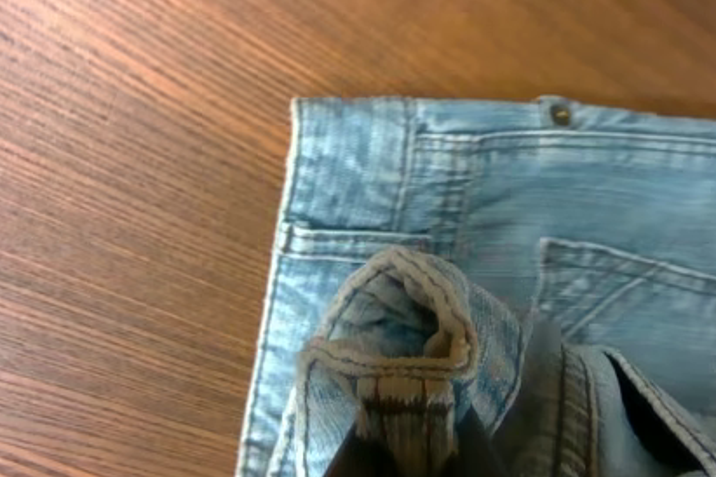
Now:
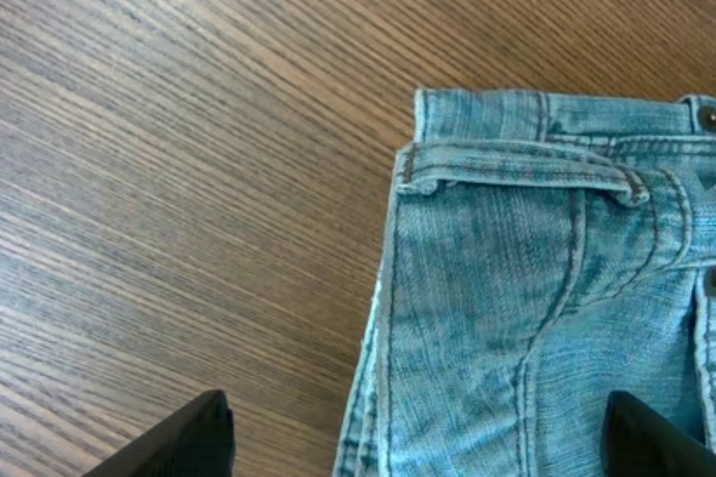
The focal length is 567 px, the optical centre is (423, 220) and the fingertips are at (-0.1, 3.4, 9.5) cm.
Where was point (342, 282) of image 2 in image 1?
[234, 287]
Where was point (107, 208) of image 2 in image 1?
out of view
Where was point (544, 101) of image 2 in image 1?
[411, 105]
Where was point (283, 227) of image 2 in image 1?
[171, 236]
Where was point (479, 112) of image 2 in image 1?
[351, 115]
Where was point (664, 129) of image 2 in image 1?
[520, 126]
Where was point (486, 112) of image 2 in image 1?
[357, 115]
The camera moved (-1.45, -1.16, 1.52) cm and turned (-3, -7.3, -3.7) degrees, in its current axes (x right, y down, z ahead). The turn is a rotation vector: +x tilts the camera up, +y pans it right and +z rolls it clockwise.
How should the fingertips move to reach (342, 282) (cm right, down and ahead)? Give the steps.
Same point in image 1: (234, 287)
Lens distortion: small
Corrected for the turn = (234, 287) rotated by (3, 7.3, 3.7) degrees = (309, 246)
Disparity in y = 246 - 282 = -36 px
Pixels from centre = 246 - 220 = 26 px
Depth = (focal length × move down - pixels from centre × move ahead) / disparity = (567 × (-1.16) - 26 × 1.52) / (-36) = (-657.72 - 39.52) / (-36) = -697.24 / (-36) = 19.4 cm
Right of the camera = (x - centre x) × depth / focal length = (342 - 423) × 19.4 / 567 = -2.8 cm
Down from the camera = (y - centre y) × depth / focal length = (282 - 220) × 19.4 / 567 = 2.1 cm
From the fingertips = (right, down, depth) - fingertips = (-2.8, 2.1, 19.4) - (-0.1, 3.4, 9.5) = (-2.7, -1.3, 9.9) cm
Between the fingers? no
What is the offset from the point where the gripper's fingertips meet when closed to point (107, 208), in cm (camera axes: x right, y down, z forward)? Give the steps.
Same point in image 1: out of view, so can't triangulate
Depth ≈ 17.2 cm
Right of the camera = (x - centre x) × depth / focal length = (107 - 423) × 17.2 / 567 = -9.6 cm
Down from the camera = (y - centre y) × depth / focal length = (208 - 220) × 17.2 / 567 = -0.4 cm
From the fingertips = (right, down, depth) - fingertips = (-9.6, -0.4, 17.2) - (-0.1, 3.4, 9.5) = (-9.5, -3.8, 7.7) cm
Between the fingers? no
